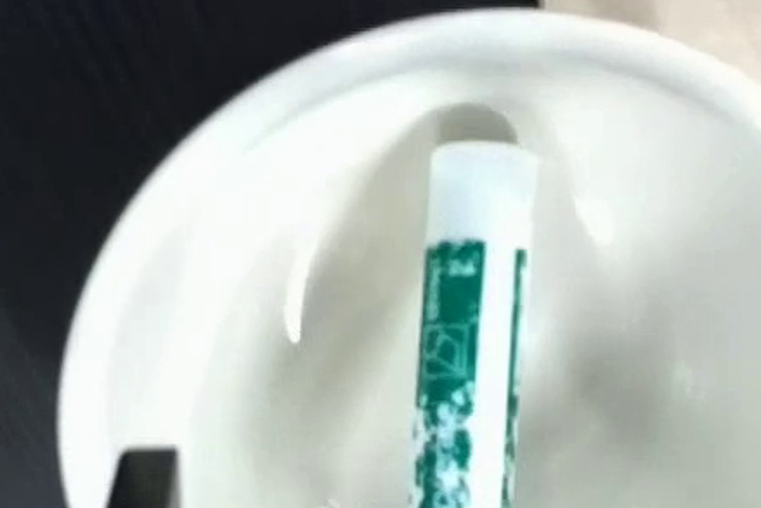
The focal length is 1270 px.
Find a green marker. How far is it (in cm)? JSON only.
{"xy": [482, 170], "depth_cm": 20.3}
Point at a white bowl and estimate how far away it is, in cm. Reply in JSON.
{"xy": [697, 349], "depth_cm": 23.0}
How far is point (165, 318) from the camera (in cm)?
20.2
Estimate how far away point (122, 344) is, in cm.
18.7
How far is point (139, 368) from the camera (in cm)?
19.9
